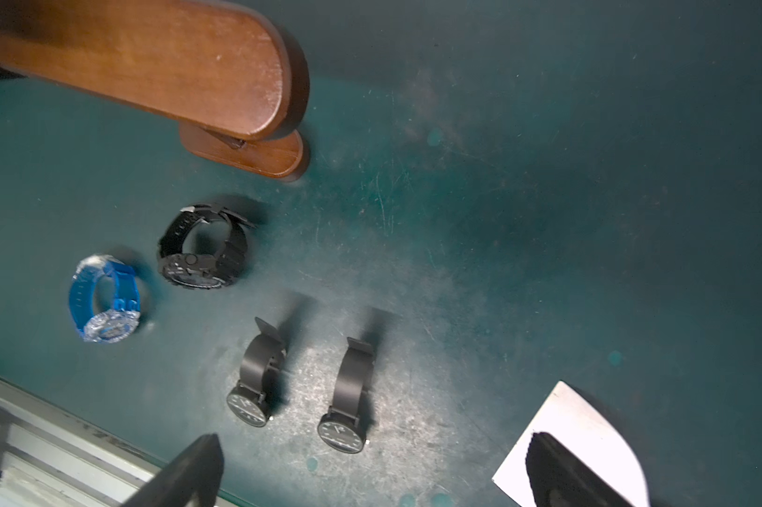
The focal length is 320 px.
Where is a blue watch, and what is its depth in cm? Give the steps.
Location: (104, 326)
Edge pixels: (104, 255), (104, 342)
Span in pixels = 342 - 255 = 87 px
Actual span: about 7.8 cm
Distance from the camera = focal length * actual span / span in pixels = 320 * 7.8 / 87 = 28.7 cm
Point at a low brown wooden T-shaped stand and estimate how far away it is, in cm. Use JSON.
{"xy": [205, 65], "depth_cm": 14.1}
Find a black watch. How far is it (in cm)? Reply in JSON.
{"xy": [264, 356], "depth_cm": 25.6}
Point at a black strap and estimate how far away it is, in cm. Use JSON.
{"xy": [355, 371], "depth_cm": 24.4}
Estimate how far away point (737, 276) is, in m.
0.225
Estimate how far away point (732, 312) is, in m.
0.225
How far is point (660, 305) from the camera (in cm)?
23.4
